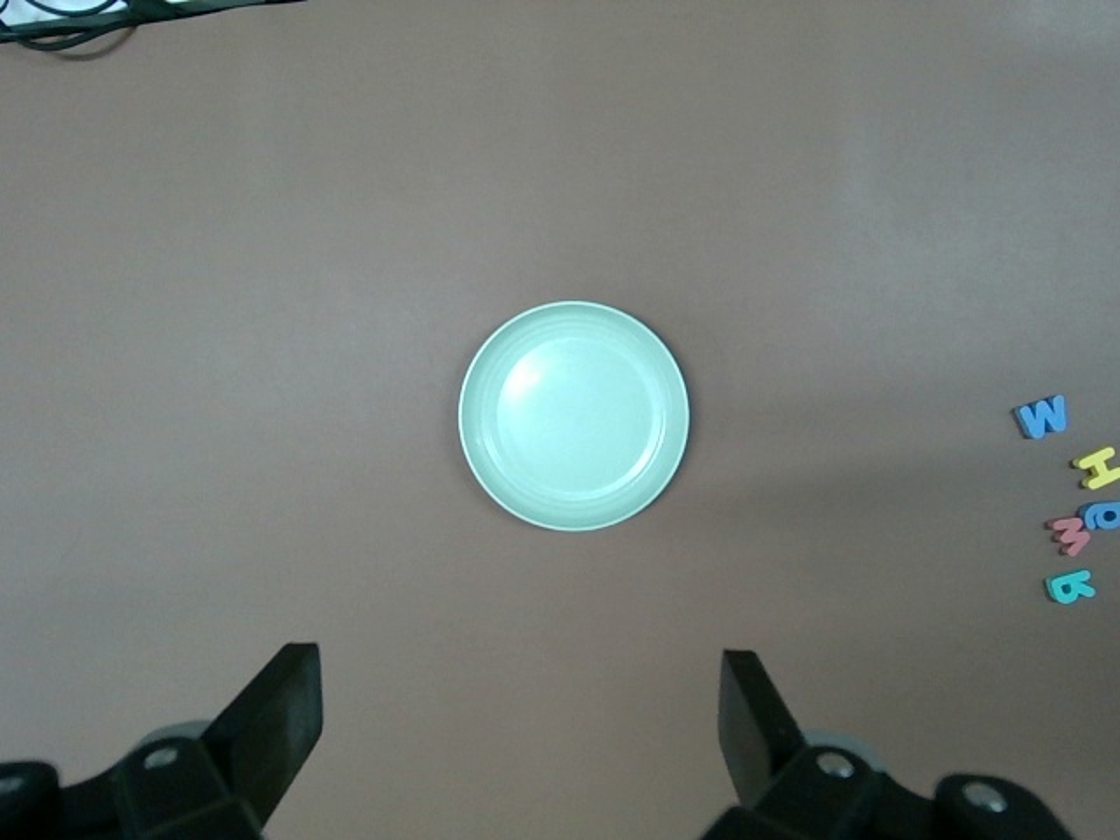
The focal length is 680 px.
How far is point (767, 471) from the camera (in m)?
0.61
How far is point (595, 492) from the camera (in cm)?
61.1
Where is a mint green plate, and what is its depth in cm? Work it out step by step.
Position in the image: (573, 401)
Edges: (574, 301), (574, 531)
Apparent size = 531 - 301 = 230 px
Real size ≈ 20.0 cm
Depth = focal length · real size / apparent size = 680 · 20.0 / 230 = 59.1 cm
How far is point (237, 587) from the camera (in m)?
0.64
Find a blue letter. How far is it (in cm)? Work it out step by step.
Position in the image: (1043, 415)
Edges: (1021, 425), (1064, 411)
Apparent size = √((1064 - 1021)² + (425 - 411)²) = 45 px
Real size ≈ 4.0 cm
Depth = focal length · real size / apparent size = 680 · 4.0 / 45 = 60.4 cm
